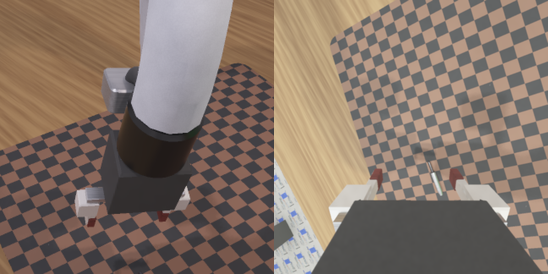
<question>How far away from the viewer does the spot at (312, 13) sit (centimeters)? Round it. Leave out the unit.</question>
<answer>20</answer>
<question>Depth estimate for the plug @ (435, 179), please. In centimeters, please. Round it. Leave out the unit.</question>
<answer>17</answer>
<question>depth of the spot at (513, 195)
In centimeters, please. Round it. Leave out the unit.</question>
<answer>16</answer>
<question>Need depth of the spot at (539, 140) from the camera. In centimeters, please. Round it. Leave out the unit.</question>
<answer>15</answer>
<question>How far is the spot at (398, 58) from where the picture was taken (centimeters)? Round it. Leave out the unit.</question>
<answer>18</answer>
